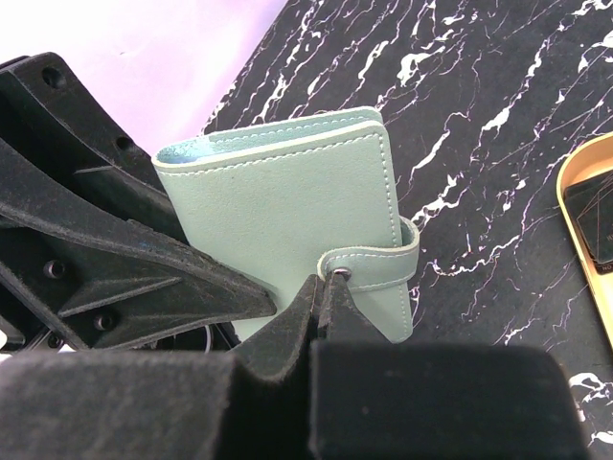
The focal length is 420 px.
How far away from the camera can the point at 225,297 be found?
15.7 cm

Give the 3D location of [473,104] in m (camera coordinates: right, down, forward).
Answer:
(0.161, -0.120, 0.386)

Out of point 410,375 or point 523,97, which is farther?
point 523,97

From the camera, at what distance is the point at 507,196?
0.34 meters

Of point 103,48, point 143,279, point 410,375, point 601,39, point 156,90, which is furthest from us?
point 156,90

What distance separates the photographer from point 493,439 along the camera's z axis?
0.03 meters

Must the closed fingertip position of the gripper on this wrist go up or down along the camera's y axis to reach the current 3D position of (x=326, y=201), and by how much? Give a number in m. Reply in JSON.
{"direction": "up", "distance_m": 0.028}

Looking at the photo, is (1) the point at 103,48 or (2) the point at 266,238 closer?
(2) the point at 266,238

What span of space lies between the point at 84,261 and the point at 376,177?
0.11m

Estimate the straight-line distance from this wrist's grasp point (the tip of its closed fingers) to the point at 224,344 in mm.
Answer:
371

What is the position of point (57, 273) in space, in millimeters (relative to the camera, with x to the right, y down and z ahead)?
(-90, 16, 159)

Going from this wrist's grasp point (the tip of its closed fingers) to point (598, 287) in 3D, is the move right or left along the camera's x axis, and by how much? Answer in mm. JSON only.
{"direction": "right", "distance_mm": 199}

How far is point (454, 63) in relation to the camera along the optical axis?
411 millimetres

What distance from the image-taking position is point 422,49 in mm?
439

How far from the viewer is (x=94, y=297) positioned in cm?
16.3

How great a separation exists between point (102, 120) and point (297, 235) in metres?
0.09

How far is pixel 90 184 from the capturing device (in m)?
0.17

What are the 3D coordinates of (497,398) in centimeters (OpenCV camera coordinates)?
(1.4, 1.2, 2.9)

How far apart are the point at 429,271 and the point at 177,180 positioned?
0.939 ft

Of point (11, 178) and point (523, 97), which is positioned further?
point (523, 97)

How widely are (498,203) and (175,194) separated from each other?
29.7 centimetres

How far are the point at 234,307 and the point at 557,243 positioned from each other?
27.3 centimetres

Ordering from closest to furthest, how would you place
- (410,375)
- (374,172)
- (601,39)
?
(410,375), (374,172), (601,39)

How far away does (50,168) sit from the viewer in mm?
163

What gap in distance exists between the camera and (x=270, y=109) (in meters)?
0.56

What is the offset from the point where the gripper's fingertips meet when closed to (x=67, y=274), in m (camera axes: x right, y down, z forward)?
(-0.095, -0.002, 0.014)

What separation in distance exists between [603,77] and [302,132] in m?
0.33
